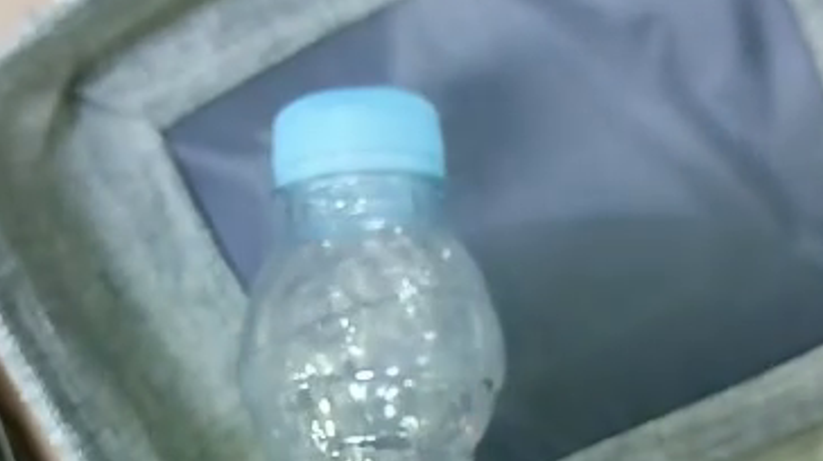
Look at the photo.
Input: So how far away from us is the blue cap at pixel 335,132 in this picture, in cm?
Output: Around 12.7 centimeters
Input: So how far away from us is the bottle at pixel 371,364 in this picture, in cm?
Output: Around 11.4 centimeters
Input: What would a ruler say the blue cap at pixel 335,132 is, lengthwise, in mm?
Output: Around 27 millimeters
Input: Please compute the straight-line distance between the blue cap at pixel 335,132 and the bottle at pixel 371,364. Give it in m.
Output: Around 0.039 meters
